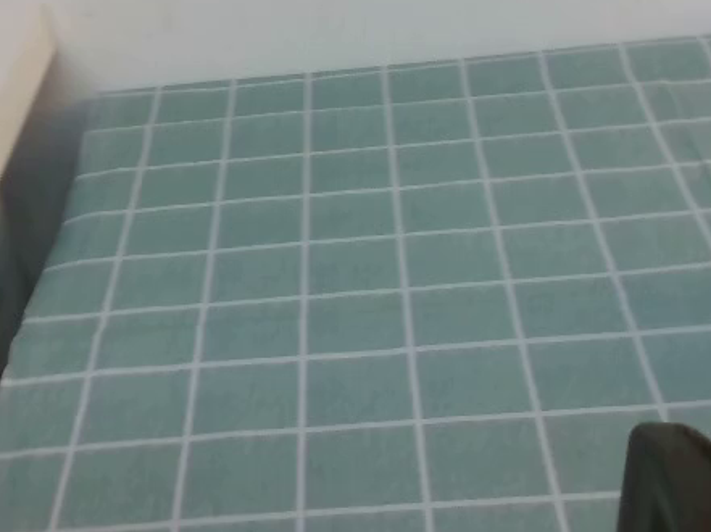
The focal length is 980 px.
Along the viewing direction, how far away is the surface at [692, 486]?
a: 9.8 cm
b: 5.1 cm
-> a
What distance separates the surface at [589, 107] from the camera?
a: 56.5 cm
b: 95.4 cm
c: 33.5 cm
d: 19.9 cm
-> a
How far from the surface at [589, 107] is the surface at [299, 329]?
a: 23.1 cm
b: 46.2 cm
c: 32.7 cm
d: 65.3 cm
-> a
